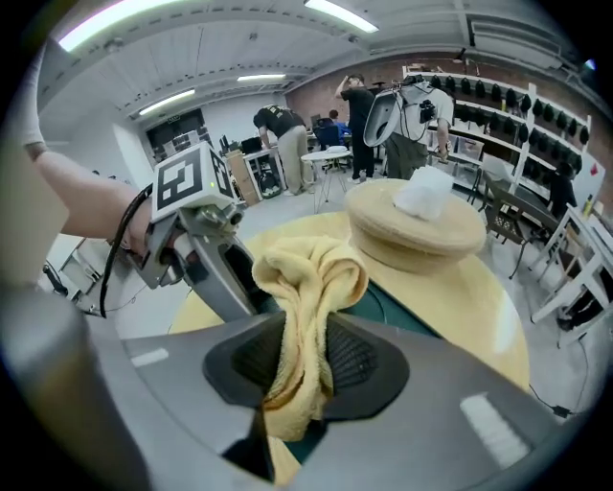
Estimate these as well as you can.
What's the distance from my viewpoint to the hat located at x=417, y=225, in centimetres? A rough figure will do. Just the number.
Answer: 15
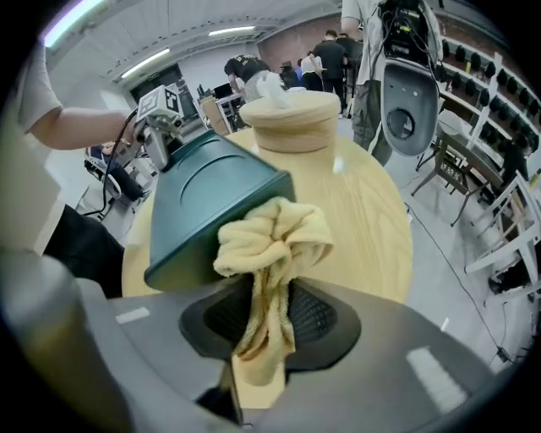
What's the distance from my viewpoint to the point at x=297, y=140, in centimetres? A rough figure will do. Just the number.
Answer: 22
